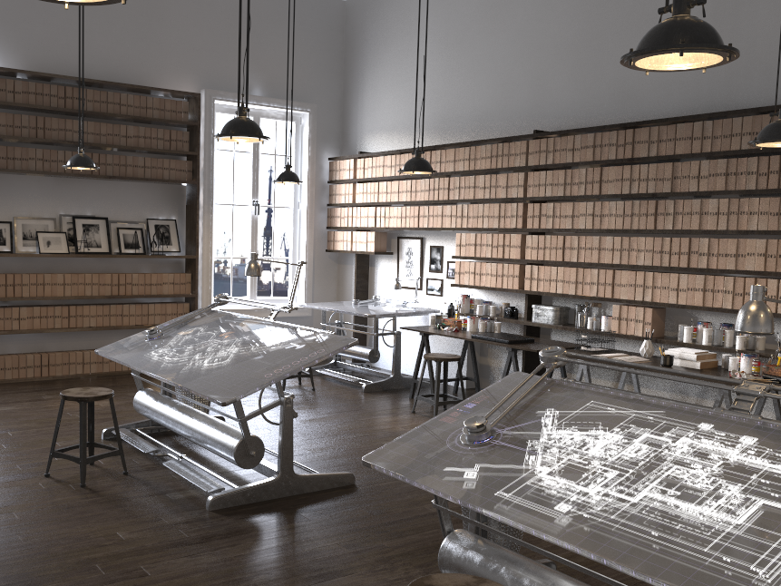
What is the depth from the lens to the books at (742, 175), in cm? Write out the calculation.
Opposite edges: (744, 157), (739, 190)
Physical span across the view: about 23.0 cm
Apparent span = sqrt((744 - 739)^2 + (190 - 157)^2) = 33 px
Focal length: about 800 px
Depth = focal length * physical span / apparent span = 800 * 23.0 / 33 = 557.6 cm
